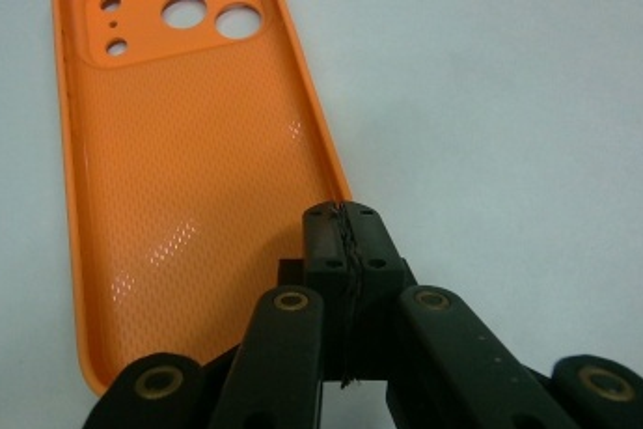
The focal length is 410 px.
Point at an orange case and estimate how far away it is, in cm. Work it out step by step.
Location: (202, 161)
Edges: (68, 197), (343, 177)
Size in the image = sqrt((343 - 68)^2 + (197 - 177)^2) = 276 px
Physical size: about 7.8 cm
Depth = focal length * physical size / size in the image = 410 * 7.8 / 276 = 11.6 cm
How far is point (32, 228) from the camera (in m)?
0.117
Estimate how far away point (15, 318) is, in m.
0.107
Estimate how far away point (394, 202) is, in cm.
11.8
